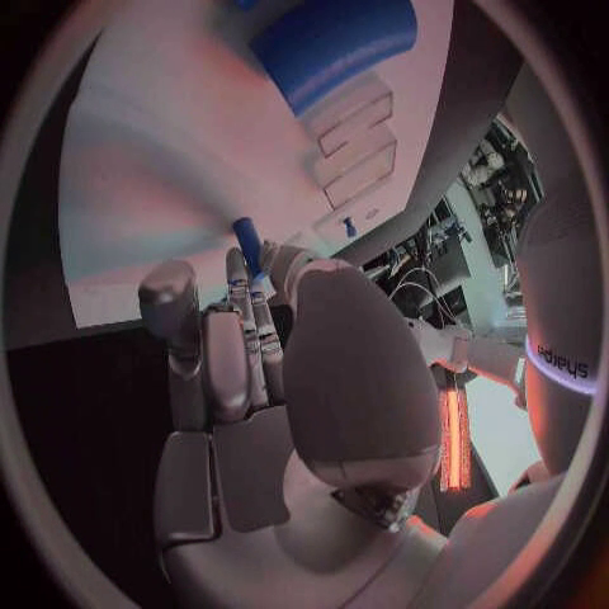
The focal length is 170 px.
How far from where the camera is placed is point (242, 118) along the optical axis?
0.07 meters

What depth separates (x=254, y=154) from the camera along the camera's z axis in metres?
0.09

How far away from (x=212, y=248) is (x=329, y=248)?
208 millimetres

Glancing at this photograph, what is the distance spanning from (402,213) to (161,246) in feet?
1.38

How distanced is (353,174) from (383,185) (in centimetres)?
9.2

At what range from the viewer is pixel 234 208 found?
12.3 cm

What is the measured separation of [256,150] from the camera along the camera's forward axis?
0.09 metres

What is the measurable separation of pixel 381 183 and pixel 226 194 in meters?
0.17

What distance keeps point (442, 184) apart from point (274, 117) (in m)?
0.37

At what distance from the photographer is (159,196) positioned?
75 mm

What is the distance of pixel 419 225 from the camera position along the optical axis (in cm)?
49.8

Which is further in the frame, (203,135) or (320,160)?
(320,160)

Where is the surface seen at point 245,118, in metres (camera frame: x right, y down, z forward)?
(-0.029, -0.079, 0.067)

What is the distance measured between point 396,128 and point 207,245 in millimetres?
191

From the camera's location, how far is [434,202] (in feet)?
1.11

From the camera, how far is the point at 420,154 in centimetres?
14.5

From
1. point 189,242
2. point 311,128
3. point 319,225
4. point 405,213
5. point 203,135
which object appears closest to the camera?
point 203,135

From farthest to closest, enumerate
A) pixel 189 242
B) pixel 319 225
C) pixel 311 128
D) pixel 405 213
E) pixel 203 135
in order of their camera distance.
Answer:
pixel 405 213 → pixel 319 225 → pixel 189 242 → pixel 311 128 → pixel 203 135

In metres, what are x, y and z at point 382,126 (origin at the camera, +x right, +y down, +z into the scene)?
(0.056, -0.098, 0.085)

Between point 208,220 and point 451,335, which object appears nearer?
point 208,220

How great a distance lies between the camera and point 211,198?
0.10 metres

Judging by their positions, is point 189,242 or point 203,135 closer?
point 203,135

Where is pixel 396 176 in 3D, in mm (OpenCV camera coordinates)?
(121, -129, 173)
